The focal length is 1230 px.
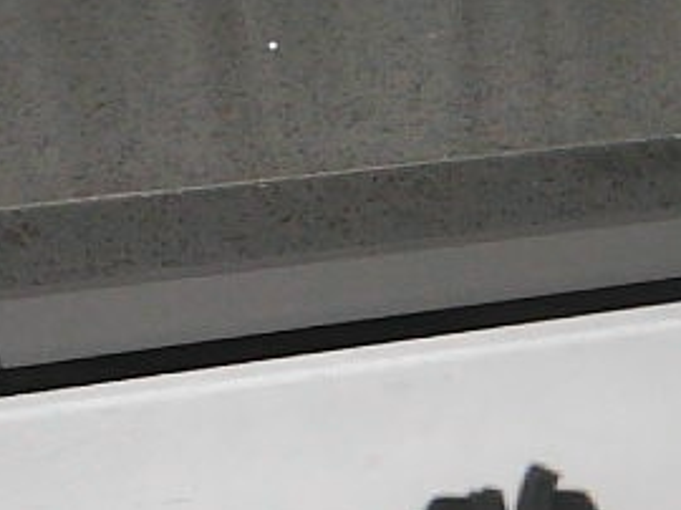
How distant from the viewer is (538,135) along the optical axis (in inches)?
22.05

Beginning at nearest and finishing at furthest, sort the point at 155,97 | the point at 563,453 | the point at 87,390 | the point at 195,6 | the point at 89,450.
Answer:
the point at 563,453 → the point at 89,450 → the point at 87,390 → the point at 155,97 → the point at 195,6

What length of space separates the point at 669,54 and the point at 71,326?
0.325 meters

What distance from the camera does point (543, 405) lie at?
0.545m

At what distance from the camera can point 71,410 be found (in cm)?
57.7

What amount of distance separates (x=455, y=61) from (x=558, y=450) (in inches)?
8.77

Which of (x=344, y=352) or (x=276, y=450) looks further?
(x=344, y=352)

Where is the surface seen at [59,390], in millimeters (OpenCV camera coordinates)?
(-128, 62, 592)

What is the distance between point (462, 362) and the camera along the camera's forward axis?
0.579m

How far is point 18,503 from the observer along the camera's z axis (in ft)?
1.721

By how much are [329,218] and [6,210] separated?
0.436 ft

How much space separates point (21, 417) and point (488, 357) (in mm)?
211

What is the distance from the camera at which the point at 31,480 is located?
0.536 m

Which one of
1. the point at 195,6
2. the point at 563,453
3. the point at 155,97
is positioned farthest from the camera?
the point at 195,6

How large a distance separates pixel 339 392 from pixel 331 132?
0.394 feet

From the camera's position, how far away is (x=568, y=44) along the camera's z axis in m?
0.650

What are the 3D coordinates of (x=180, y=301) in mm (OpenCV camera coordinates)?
(-72, 21, 580)

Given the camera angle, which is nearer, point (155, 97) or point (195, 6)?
point (155, 97)

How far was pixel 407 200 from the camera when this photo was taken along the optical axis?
55.4 cm

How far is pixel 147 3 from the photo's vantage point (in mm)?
747

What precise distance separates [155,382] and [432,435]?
0.136 metres

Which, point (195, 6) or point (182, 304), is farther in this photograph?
point (195, 6)

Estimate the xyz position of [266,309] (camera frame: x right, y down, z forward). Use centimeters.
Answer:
(-3.4, 2.5, 58.7)
